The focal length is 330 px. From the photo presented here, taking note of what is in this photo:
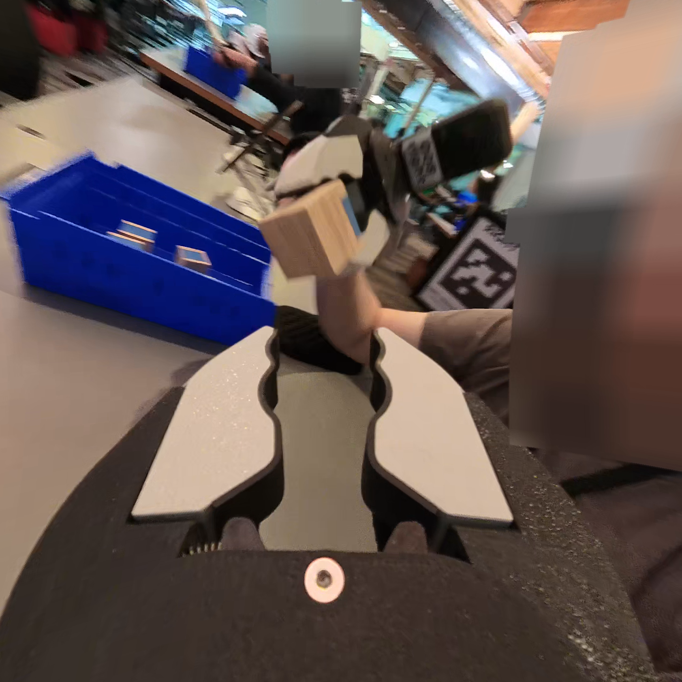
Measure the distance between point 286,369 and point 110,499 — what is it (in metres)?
0.430

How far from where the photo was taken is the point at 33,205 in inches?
13.61

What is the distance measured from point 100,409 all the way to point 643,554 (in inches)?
19.43

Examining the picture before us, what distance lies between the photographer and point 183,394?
8.8 cm

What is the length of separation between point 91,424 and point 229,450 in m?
0.302

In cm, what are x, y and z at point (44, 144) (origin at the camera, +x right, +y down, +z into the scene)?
(-55.0, -36.3, 59.3)

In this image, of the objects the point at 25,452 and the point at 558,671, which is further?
the point at 25,452

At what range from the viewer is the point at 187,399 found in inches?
3.40

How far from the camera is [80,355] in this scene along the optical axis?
1.082ft

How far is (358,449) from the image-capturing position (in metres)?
0.445

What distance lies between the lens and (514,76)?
5.224m

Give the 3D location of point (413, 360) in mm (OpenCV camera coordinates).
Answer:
(24, 6, 108)

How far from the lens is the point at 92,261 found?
1.134ft

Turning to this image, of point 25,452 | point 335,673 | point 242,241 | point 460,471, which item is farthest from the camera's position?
point 242,241

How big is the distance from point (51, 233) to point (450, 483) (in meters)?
0.425

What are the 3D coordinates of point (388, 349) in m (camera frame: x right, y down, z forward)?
(0.016, 0.003, 0.113)

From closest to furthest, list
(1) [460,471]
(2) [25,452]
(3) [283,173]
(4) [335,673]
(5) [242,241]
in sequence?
1. (4) [335,673]
2. (1) [460,471]
3. (3) [283,173]
4. (2) [25,452]
5. (5) [242,241]

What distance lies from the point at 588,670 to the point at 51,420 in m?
0.368

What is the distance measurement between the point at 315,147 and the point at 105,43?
6.504m

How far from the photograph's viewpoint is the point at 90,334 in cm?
35.4

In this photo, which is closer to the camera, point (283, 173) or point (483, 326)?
point (283, 173)

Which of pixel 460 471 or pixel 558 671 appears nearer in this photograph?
pixel 558 671

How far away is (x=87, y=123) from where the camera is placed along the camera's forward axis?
2.704ft
